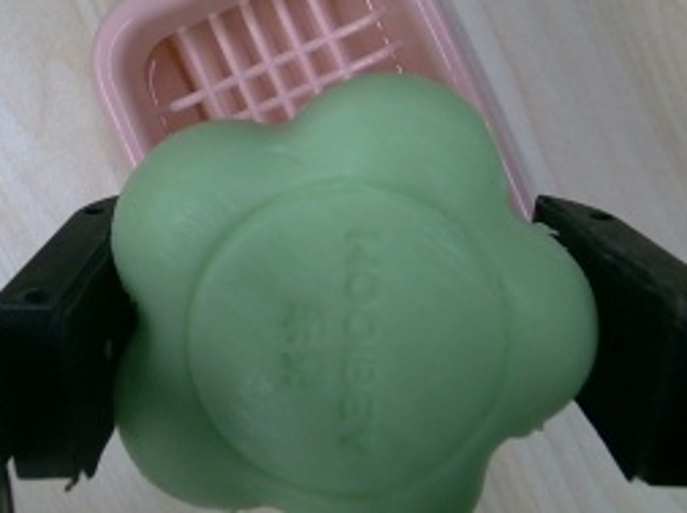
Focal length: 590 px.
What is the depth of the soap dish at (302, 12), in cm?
14.2
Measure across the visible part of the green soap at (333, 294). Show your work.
True span: about 5.6 cm
Edges: (131, 294), (590, 294)
Span in the image = 590 - 131 = 459 px
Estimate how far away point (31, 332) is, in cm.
6.4
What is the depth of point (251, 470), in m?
0.069
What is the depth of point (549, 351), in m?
0.068
